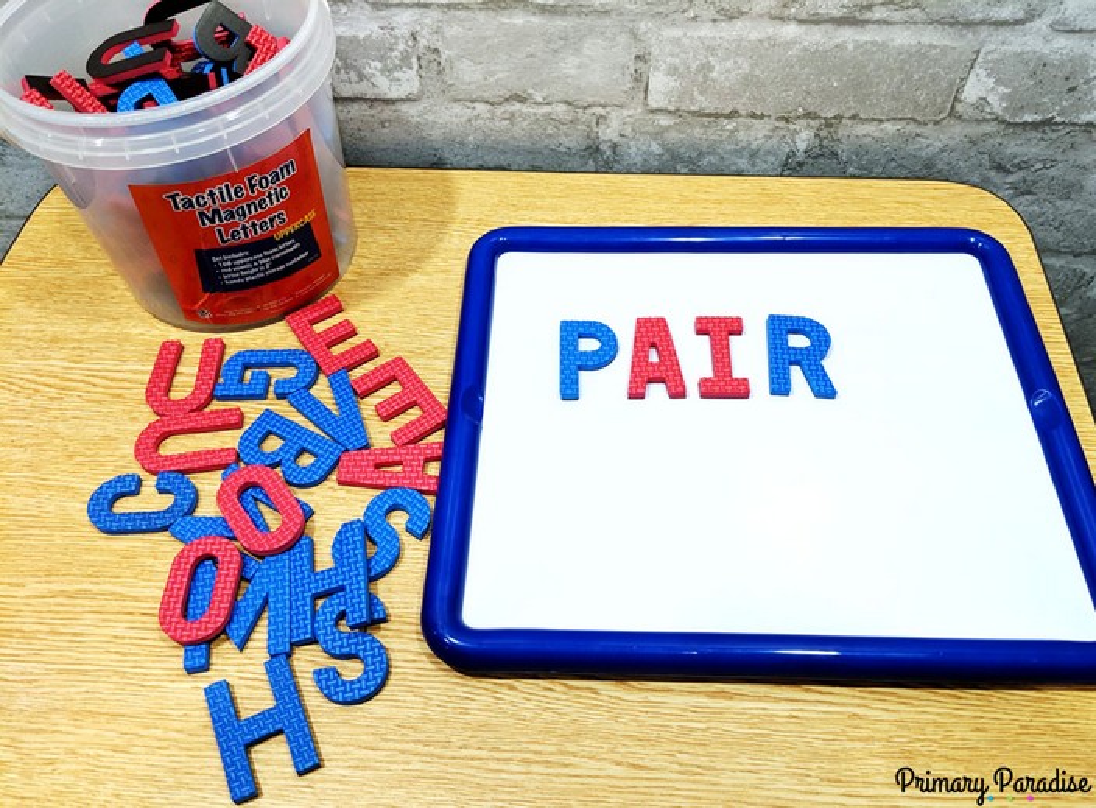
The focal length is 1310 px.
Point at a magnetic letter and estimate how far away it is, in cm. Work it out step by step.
Location: (330, 581)
Edges: (295, 643), (363, 523)
Apparent size = sqrt((363 - 295)**2 + (643 - 523)**2) = 138 px
True size ~ 6.1 cm
Distance from the camera = focal length * true size / apparent size = 1310 * 6.1 / 138 = 57.9 cm
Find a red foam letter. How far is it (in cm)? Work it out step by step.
Location: (187, 427)
Edges: (134, 455), (242, 425)
Apparent size = sqrt((242 - 134)**2 + (455 - 425)**2) = 112 px
True size ~ 5.3 cm
Distance from the camera = focal length * true size / apparent size = 1310 * 5.3 / 112 = 62.0 cm
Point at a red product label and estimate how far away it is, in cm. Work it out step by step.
Location: (243, 238)
Edges: (159, 257), (327, 220)
Apparent size = sqrt((327 - 159)**2 + (257 - 220)**2) = 172 px
True size ~ 8.3 cm
Distance from the camera = focal length * true size / apparent size = 1310 * 8.3 / 172 = 63.2 cm
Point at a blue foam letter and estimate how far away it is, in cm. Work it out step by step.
Location: (349, 651)
Edges: (337, 592), (358, 702)
Apparent size = sqrt((358 - 337)**2 + (702 - 592)**2) = 112 px
True size ~ 4.8 cm
Distance from the camera = focal length * true size / apparent size = 1310 * 4.8 / 112 = 56.1 cm
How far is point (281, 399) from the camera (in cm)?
65.3
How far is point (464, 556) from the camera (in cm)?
58.4
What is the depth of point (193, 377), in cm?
66.1
